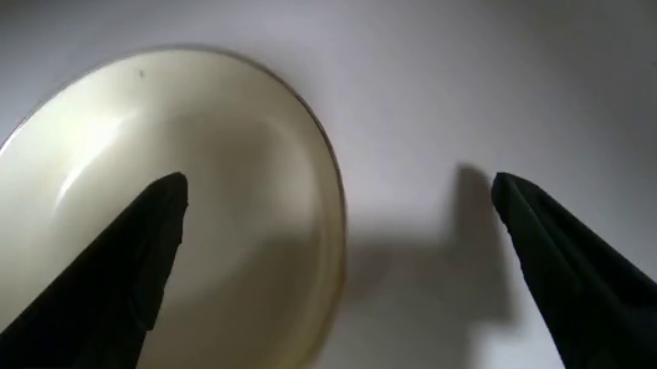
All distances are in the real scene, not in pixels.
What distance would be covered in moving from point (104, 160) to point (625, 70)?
8.64 inches

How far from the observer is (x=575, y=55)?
16.5 centimetres

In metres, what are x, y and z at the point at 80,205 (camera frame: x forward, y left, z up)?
(0.176, 0.112, -0.010)

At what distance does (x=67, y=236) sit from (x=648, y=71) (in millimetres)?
250

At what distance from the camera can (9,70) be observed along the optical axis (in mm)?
234

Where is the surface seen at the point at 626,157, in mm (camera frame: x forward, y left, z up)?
(150, -108, 10)

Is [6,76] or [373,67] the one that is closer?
[373,67]

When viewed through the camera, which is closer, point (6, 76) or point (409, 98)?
point (409, 98)

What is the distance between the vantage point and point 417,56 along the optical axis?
6.85 inches

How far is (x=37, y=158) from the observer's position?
0.172 meters

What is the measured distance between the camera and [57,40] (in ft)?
0.766

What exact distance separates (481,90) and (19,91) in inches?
9.79

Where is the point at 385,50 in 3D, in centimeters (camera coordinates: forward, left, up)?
(17.8, -2.5, 5.8)

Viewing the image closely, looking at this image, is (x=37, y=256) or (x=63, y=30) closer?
(x=37, y=256)

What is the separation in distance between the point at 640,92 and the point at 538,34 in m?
0.044

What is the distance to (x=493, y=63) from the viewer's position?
168 mm

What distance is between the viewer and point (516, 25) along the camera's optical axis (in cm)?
17.2

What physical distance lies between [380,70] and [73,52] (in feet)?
0.586

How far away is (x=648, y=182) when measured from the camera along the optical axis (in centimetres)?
14.7

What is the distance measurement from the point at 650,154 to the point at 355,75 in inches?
4.47

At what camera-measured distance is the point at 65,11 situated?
0.241 m
